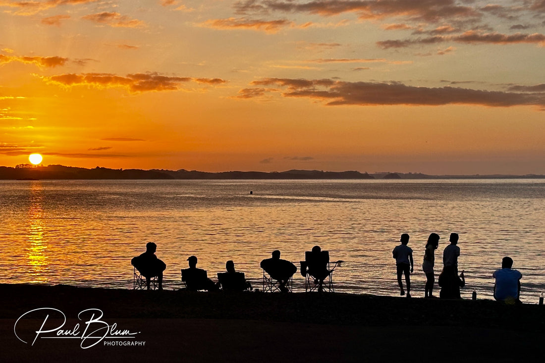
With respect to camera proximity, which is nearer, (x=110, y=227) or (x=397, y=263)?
(x=397, y=263)

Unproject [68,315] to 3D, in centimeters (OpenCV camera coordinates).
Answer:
(-376, 247, 1085)

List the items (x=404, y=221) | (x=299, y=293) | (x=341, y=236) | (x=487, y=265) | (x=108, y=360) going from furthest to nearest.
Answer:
1. (x=404, y=221)
2. (x=341, y=236)
3. (x=487, y=265)
4. (x=299, y=293)
5. (x=108, y=360)

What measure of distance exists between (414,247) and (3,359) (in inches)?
1420

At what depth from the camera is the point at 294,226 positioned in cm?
5741

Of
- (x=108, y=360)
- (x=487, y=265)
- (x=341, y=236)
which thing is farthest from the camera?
(x=341, y=236)

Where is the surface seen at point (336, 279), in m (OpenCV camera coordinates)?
(2.79, 4.30, 25.88)

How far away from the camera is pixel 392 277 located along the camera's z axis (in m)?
27.2

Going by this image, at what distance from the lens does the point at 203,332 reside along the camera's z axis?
9.70 metres

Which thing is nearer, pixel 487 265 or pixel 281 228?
pixel 487 265

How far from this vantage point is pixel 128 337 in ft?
30.7

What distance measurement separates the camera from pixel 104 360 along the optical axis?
8.12 metres

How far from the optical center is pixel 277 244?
135ft

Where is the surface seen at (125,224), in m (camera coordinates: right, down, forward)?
(-14.63, 4.28, 58.53)

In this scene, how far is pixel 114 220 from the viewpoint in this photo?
64.2 metres

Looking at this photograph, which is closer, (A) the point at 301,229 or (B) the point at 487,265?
(B) the point at 487,265

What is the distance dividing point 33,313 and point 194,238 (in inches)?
1307

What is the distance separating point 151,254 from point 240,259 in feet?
55.4

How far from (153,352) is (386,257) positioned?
2742cm

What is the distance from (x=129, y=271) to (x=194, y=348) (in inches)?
771

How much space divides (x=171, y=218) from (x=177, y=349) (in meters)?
59.9

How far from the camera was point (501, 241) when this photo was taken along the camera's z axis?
4412 centimetres

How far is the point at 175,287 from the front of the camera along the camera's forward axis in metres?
21.8
